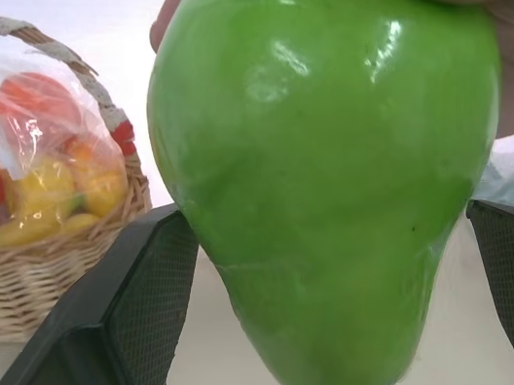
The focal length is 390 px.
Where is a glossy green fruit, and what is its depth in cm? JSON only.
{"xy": [322, 171], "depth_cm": 6.0}
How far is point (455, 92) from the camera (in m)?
0.06
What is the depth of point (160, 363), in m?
0.07
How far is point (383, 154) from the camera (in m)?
0.06
